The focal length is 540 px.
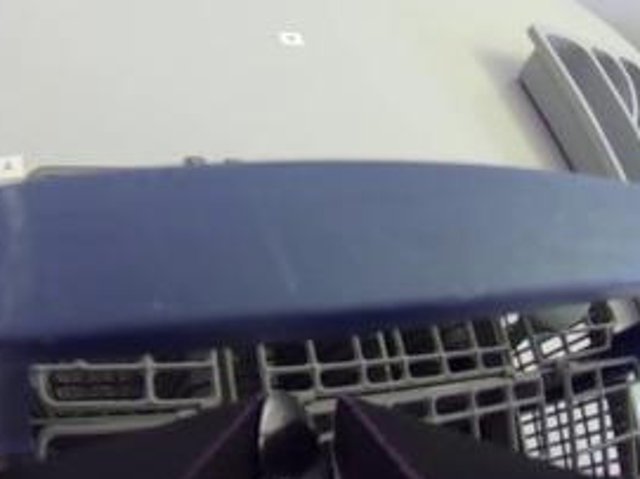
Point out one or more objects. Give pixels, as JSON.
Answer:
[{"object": "metal spoon", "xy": [286, 466]}, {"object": "blue handle", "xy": [324, 253]}]

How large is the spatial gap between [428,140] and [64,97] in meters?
0.260

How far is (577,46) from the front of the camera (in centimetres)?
48.9

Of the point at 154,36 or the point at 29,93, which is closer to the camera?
the point at 29,93

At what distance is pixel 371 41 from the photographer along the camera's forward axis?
435mm

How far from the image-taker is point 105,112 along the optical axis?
30.1 centimetres

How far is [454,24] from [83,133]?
387mm

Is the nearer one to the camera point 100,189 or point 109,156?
point 100,189

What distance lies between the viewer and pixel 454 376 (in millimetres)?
160

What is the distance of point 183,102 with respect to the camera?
1.072ft

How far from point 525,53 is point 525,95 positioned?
87mm

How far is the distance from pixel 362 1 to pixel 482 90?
138 mm

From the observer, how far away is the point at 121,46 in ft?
1.089

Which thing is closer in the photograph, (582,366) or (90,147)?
(582,366)

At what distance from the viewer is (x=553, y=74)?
449 mm

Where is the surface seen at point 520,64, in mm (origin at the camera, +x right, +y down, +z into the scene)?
(215, -189, 525)

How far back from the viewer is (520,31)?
1.867 feet

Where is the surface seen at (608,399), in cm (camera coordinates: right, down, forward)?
(11.3, 6.1, 18.0)
